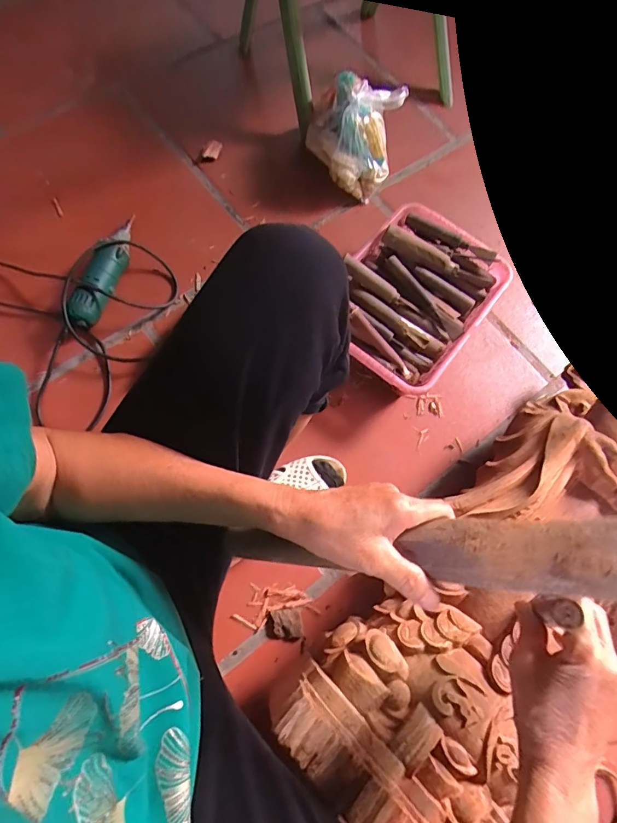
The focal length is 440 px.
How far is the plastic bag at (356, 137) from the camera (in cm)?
83.8
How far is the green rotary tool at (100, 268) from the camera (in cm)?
71.5
